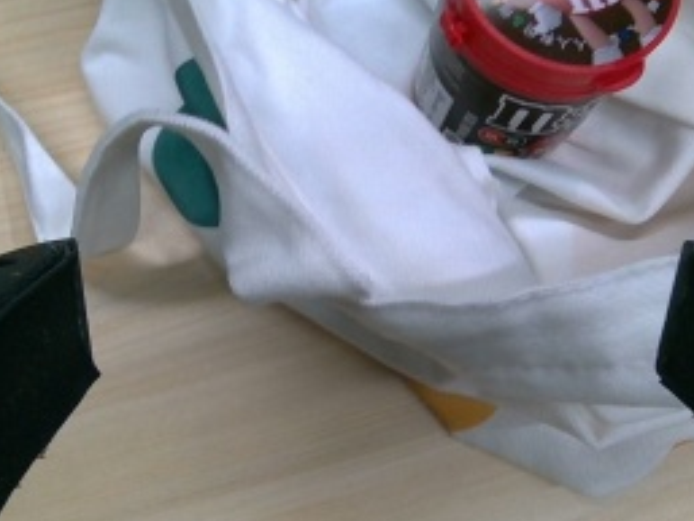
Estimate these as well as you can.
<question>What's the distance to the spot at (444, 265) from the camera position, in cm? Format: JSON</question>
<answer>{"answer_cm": 15.2}</answer>
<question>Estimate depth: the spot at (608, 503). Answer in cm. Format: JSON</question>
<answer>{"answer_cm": 20.2}</answer>
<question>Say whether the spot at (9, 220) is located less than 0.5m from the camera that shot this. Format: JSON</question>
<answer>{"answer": true}</answer>
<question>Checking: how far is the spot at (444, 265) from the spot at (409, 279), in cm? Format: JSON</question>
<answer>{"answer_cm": 1.1}</answer>
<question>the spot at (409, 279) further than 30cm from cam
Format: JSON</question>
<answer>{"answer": false}</answer>
